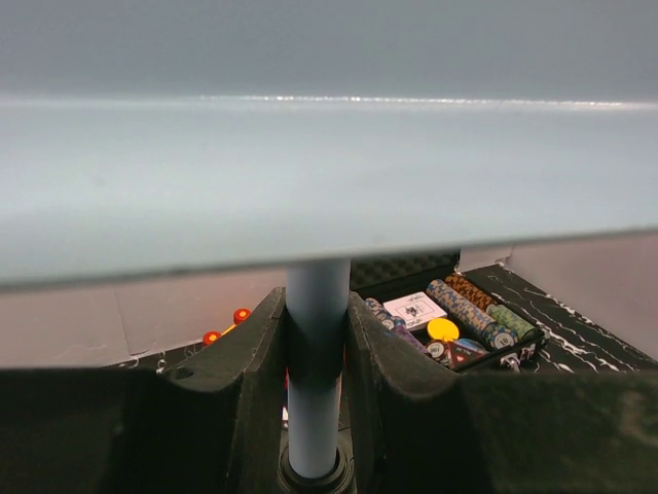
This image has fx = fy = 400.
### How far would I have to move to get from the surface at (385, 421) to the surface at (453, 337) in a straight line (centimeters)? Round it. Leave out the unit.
61

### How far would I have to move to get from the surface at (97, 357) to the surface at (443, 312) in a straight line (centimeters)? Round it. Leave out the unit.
55

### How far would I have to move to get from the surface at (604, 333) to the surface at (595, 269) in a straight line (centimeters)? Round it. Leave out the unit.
12

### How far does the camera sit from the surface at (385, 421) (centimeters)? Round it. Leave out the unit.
6

